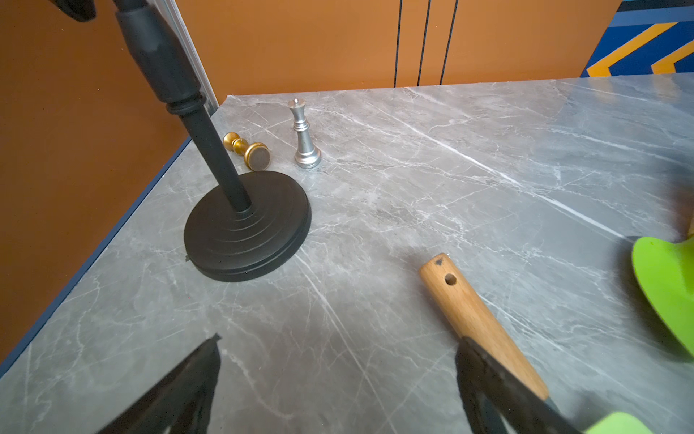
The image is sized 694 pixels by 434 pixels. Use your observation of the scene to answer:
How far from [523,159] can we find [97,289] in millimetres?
414

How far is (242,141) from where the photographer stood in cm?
28.7

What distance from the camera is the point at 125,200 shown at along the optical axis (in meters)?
0.31

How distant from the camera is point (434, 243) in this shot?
0.20 metres

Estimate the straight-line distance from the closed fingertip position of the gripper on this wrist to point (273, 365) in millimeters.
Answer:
84

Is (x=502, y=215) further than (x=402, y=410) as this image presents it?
Yes

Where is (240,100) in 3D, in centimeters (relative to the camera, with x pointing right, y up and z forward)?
(-16.5, 17.6, 40.5)

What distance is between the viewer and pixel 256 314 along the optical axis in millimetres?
177

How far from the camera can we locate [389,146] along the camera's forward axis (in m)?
0.29

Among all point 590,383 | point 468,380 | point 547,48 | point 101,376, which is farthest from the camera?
point 547,48

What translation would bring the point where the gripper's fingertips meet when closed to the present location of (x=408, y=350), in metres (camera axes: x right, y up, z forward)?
(0.044, -0.030, 0.057)

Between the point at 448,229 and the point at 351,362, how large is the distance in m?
0.13

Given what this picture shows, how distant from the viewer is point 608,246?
185mm

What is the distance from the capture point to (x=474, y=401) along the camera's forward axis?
8.4 cm

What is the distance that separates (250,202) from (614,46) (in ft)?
1.72

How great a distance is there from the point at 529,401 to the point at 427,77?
0.42m

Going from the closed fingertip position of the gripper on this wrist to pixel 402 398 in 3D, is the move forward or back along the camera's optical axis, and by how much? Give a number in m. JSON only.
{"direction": "forward", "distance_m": 0.043}

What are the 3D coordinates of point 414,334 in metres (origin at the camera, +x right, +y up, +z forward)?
(0.049, -0.074, 0.158)

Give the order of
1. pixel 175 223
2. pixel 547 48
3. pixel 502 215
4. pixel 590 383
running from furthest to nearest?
pixel 547 48, pixel 175 223, pixel 502 215, pixel 590 383

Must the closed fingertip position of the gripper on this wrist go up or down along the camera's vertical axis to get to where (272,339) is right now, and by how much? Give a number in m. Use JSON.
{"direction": "down", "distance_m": 0.030}

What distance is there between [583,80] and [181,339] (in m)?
0.56

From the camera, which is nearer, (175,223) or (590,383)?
(590,383)

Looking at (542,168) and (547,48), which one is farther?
(547,48)

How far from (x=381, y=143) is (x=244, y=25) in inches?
10.72

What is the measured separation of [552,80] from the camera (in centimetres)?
35.6

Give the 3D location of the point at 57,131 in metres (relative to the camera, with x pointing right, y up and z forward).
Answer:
(-0.283, 0.077, 0.243)

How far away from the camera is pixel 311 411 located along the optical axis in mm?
139
